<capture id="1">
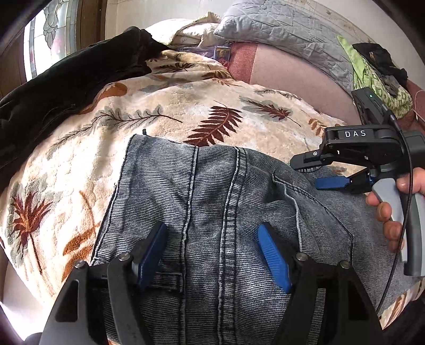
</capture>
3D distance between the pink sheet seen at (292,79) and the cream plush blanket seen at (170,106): 19.7 inches
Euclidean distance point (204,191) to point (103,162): 5.0 inches
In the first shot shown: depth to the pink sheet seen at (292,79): 18.3 inches
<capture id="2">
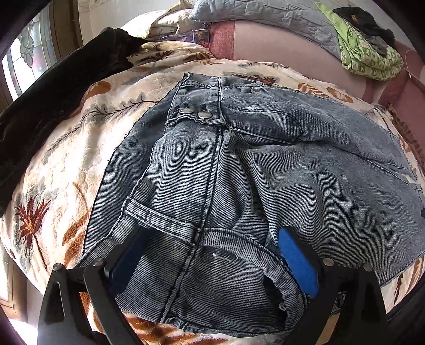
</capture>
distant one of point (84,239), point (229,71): point (229,71)
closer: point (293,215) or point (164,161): point (293,215)
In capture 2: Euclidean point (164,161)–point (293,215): 4.3 inches
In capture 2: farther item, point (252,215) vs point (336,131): point (336,131)
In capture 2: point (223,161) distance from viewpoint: 4.8 inches
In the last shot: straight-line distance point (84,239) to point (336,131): 12.5 inches
